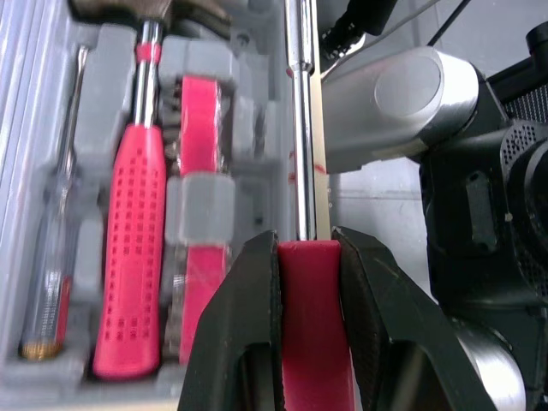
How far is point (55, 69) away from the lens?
0.14m

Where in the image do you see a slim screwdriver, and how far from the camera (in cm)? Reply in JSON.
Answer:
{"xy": [50, 257], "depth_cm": 13.0}

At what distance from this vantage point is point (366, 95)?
29.8cm

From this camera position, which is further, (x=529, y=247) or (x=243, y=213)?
(x=529, y=247)

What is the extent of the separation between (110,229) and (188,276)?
37 mm

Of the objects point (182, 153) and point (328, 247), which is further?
point (182, 153)

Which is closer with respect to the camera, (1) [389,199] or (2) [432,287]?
(2) [432,287]

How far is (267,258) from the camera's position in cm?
8.0

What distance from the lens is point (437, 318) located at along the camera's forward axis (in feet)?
0.20

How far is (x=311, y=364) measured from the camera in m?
0.08

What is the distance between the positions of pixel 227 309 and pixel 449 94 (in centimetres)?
28.1

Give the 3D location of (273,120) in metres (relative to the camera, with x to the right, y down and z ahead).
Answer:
(-0.002, -0.042, 0.161)

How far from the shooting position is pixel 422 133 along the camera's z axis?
0.28 meters

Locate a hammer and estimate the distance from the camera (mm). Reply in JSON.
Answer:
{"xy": [128, 257], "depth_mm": 132}

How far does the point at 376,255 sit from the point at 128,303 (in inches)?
3.90

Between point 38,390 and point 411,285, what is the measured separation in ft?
0.42

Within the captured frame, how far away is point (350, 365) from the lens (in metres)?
0.08

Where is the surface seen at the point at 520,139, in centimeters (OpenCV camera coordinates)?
(17.0, -4.9, 23.3)

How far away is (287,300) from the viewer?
0.09m
